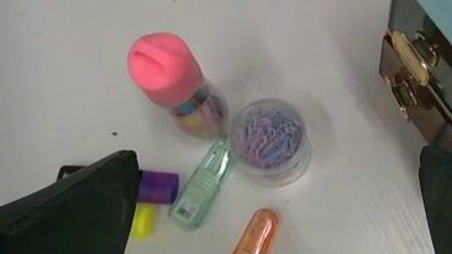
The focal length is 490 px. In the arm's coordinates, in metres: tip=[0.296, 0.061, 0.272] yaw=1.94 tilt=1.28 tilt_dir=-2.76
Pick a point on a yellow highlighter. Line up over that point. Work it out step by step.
Yellow highlighter: pixel (143, 221)
Going straight down, the gripper lands at: (310, 247)
Error right in the picture ≈ -0.132 m
Error up in the picture ≈ 0.021 m
Picture right, in the arm's axes = (cos(yaw), sin(yaw)) = (cos(1.94), sin(1.94)) = (-0.361, 0.933)
Picture up, in the arm's axes = (-sin(yaw), cos(yaw)) = (-0.933, -0.361)
Move = error right · picture right + error up · picture up = -0.132 · (-0.361, 0.933) + 0.021 · (-0.933, -0.361) = (0.028, -0.131) m
Goal = tip + move = (0.296, 0.061) + (0.028, -0.131) = (0.324, -0.070) m
Distance to move = √(0.028² + (-0.131)²) = 0.134 m
Lined up before moving (within 0.02 m)? 0.134 ≥ 0.02, so no
